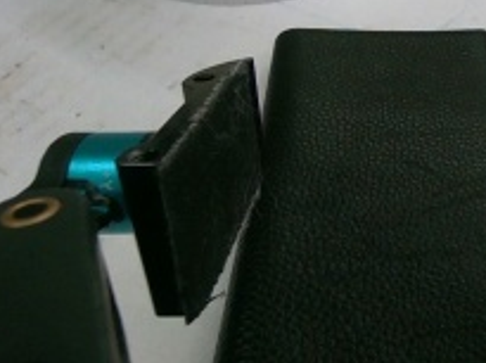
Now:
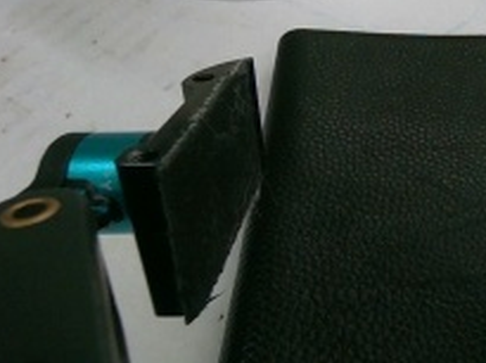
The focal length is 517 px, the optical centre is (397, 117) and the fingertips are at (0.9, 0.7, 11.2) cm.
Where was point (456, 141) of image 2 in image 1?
[442, 127]
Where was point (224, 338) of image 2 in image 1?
[221, 321]
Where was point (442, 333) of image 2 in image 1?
[427, 301]
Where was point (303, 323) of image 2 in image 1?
[297, 293]
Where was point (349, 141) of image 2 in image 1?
[341, 129]
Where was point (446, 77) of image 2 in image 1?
[433, 69]
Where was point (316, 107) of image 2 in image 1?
[310, 99]
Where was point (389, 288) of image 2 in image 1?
[378, 261]
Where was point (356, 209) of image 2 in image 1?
[347, 191]
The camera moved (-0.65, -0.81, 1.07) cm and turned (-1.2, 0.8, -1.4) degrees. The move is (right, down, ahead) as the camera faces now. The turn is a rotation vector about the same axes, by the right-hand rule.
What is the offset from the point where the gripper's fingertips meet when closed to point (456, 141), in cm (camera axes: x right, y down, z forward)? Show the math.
Match in image 1: (442, 127)
Lens distortion: small
With the camera's turn undone = (442, 127) rotated by (1.2, -0.8, 1.4) degrees = (435, 117)
Disparity in y = 117 - 141 = -24 px
Pixels from centre = 117 - 117 = 0 px
Depth = (focal length · move down - pixels from centre · move ahead) / disparity = (517 · (-0.81) - 0 · 1.07) / (-24) = (-418.77 - 0) / (-24) = -418.77 / (-24) = 17.4 cm
Right of the camera = (x - centre x) · depth / focal length = (456 - 397) · 17.4 / 517 = 2.0 cm
Down from the camera = (y - centre y) · depth / focal length = (141 - 117) · 17.4 / 517 = 0.8 cm
Offset = (right, down, depth) - fingertips = (2.0, 0.8, 17.4) - (0.9, 0.7, 11.2) = (1.1, 0.1, 6.2) cm
Would closing now pinch that exact spot? no
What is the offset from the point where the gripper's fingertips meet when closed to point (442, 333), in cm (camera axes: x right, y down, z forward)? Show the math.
Match in image 1: (427, 301)
Lens distortion: small
With the camera's turn undone = (427, 301) rotated by (1.2, -0.8, 1.4) degrees = (415, 289)
Disparity in y = 289 - 333 = -44 px
Pixels from centre = 289 - 117 = 172 px
Depth = (focal length · move down - pixels from centre · move ahead) / disparity = (517 · (-0.81) - 172 · 1.07) / (-44) = (-418.77 - 184.04) / (-44) = -602.81 / (-44) = 13.7 cm
Right of the camera = (x - centre x) · depth / focal length = (442 - 397) · 13.7 / 517 = 1.2 cm
Down from the camera = (y - centre y) · depth / focal length = (333 - 117) · 13.7 / 517 = 5.7 cm
Offset = (right, down, depth) - fingertips = (1.2, 5.7, 13.7) - (0.9, 0.7, 11.2) = (0.3, 5.0, 2.5) cm
Would closing now pinch that exact spot? no
